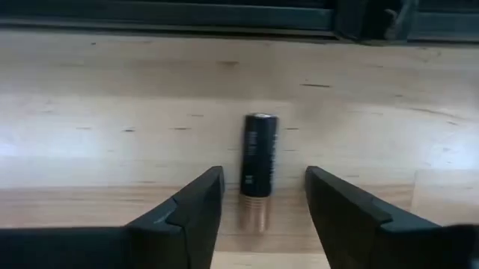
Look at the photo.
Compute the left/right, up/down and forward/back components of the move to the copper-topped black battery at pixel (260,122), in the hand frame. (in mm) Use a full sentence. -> For the tool tip to get to the copper-topped black battery, move it 4 millimetres left, 27 millimetres up and 5 millimetres back.
